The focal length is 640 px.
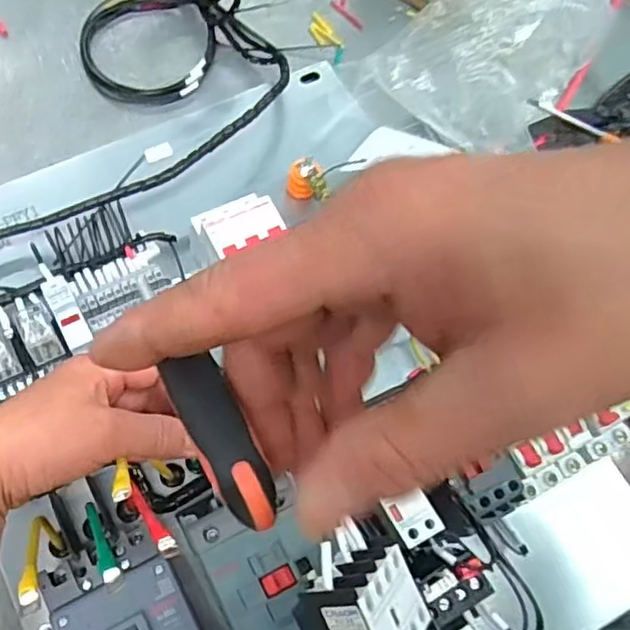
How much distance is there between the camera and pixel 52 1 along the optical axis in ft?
1.96

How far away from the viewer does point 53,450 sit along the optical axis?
1.011ft

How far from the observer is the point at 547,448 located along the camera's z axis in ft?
1.40

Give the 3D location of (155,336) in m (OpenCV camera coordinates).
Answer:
(-0.044, 0.006, 0.171)

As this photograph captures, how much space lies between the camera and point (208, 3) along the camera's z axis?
608 millimetres

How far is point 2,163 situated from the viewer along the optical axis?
0.52 metres

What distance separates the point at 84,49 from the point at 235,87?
0.14 m

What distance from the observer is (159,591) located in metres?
0.35

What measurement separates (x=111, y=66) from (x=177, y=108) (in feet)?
0.24

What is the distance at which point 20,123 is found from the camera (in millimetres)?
546

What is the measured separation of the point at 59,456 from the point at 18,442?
0.02m

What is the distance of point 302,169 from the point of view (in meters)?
0.53

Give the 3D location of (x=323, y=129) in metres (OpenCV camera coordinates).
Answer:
(0.004, -0.165, 0.593)

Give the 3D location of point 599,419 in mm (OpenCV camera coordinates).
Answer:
(178, 68, 437)

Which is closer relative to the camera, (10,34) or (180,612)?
(180,612)

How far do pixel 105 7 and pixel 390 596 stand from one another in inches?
22.76

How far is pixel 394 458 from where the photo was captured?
161mm

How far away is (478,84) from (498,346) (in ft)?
1.51

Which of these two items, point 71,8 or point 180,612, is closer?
point 180,612

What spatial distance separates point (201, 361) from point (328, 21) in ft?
1.79
